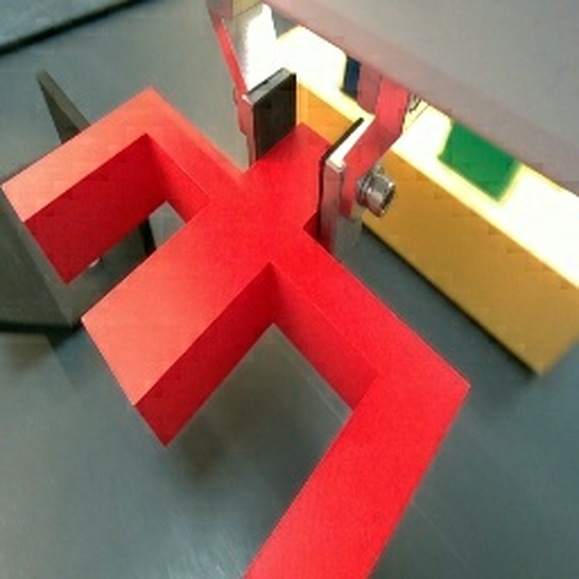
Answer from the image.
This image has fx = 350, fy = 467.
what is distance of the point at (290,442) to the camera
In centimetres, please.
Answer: approximately 17.7 centimetres
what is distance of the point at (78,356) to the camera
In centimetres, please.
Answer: approximately 19.3 centimetres
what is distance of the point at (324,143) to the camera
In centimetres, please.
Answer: approximately 15.4 centimetres
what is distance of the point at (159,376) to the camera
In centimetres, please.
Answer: approximately 10.8 centimetres
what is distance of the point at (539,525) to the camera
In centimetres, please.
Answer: approximately 16.5 centimetres
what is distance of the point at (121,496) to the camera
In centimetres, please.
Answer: approximately 16.1 centimetres
